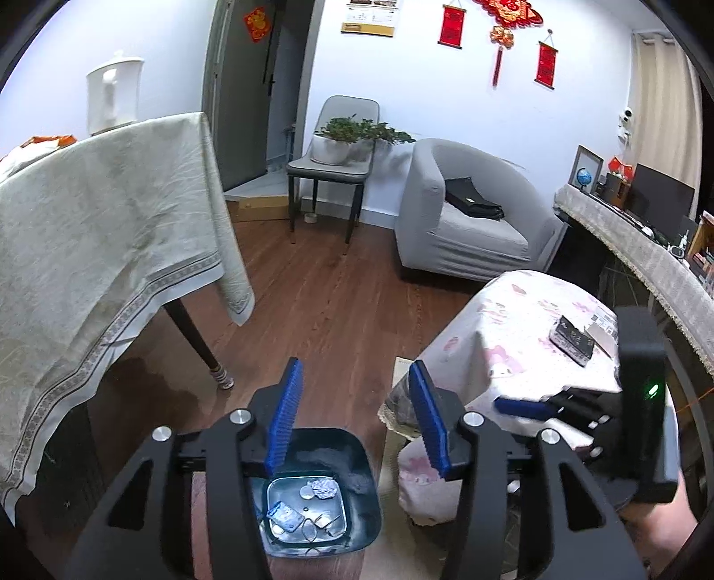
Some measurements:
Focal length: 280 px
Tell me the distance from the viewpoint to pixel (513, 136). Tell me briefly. The picture puts pixel (513, 136) at a depth of 126.3 centimeters.
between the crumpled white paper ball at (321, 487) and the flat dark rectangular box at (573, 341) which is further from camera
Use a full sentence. Of the crumpled white paper ball at (321, 487) and the flat dark rectangular box at (573, 341), the one sitting further away is the crumpled white paper ball.
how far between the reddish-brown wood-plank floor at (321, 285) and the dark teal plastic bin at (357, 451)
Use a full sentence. The estimated distance from the dark teal plastic bin at (357, 451) to the reddish-brown wood-plank floor at (321, 285) is 85.2 centimeters.
